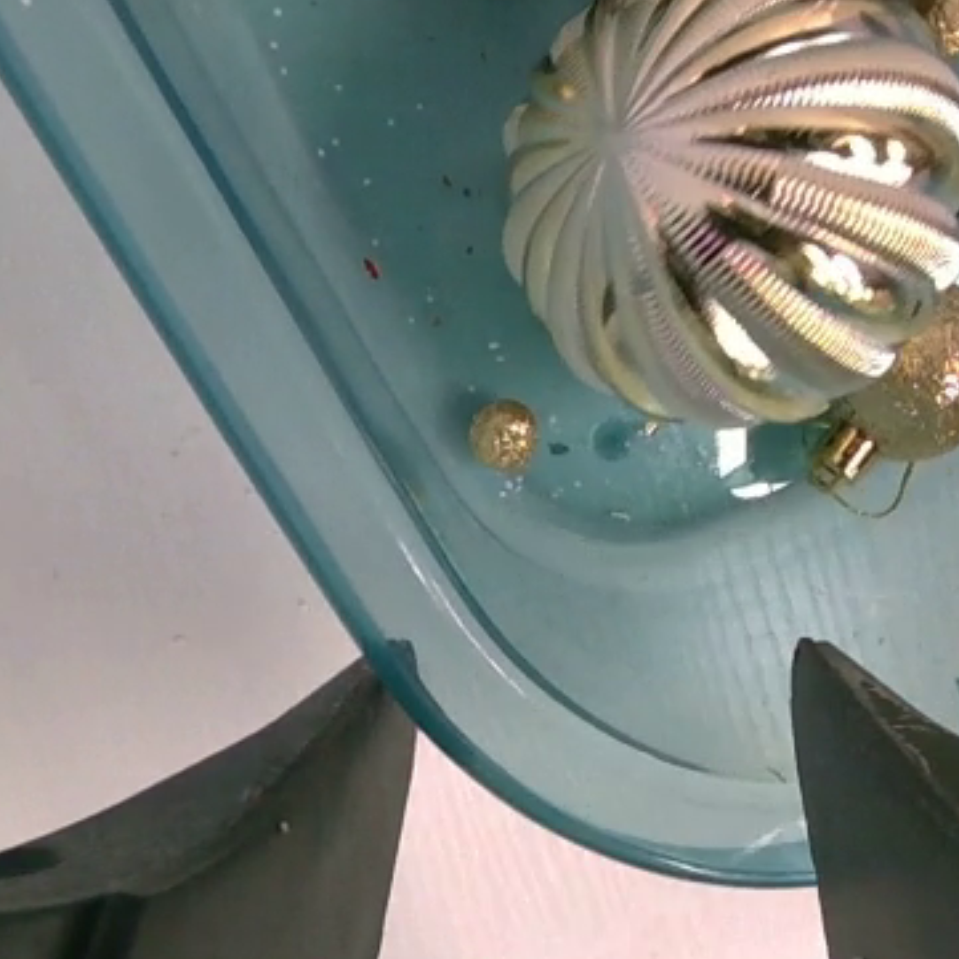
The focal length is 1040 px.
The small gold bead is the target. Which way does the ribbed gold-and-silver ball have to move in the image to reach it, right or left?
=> left
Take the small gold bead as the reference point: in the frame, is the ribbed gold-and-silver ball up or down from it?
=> up
